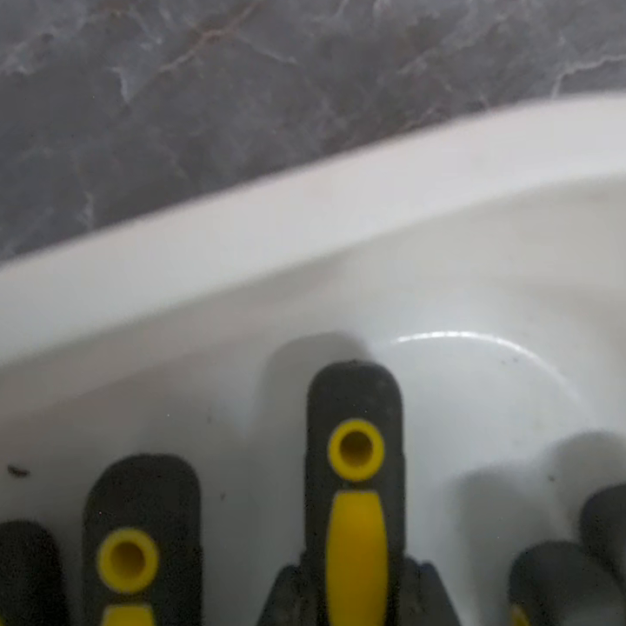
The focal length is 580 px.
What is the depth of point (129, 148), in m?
0.102
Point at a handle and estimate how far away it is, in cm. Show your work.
Location: (142, 533)
Edges: (82, 614), (200, 615)
Apparent size = √((200 − 82)² + (615 − 614)²) = 118 px
Physical size ≈ 1.6 cm
Depth = focal length × physical size / apparent size = 580 × 1.6 / 118 = 7.9 cm
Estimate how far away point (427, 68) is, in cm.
10.8
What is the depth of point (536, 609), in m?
0.088
